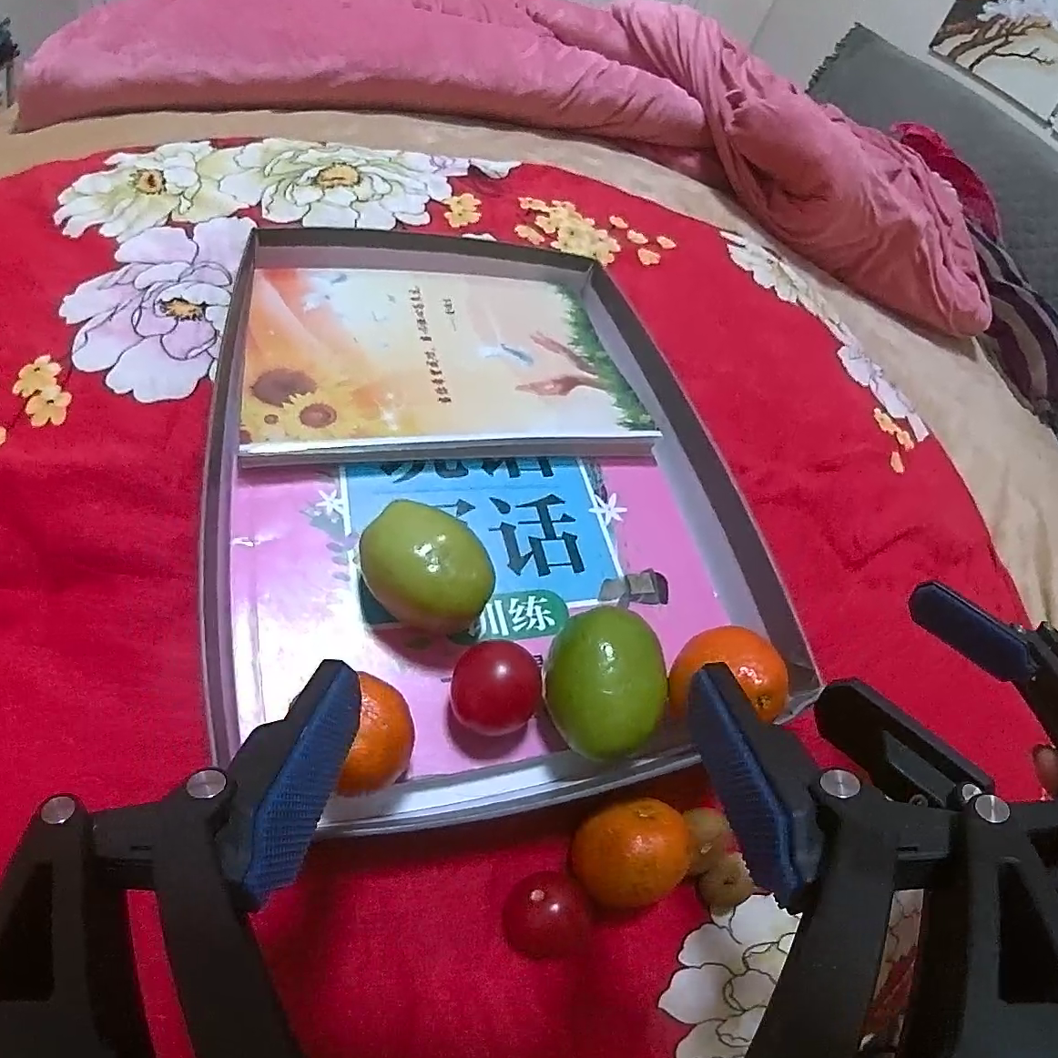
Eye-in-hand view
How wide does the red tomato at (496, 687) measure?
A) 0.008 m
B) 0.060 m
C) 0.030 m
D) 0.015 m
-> C
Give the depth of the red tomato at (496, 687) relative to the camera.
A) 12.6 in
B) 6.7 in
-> B
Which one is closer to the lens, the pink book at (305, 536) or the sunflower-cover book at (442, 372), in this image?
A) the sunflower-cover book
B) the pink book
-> B
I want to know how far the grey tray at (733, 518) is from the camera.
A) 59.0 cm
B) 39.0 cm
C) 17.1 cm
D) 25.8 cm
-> D
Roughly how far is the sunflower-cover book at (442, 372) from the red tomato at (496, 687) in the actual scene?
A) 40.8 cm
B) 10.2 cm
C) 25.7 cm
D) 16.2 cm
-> D
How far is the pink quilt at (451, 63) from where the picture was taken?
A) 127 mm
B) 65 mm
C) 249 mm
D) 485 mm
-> D
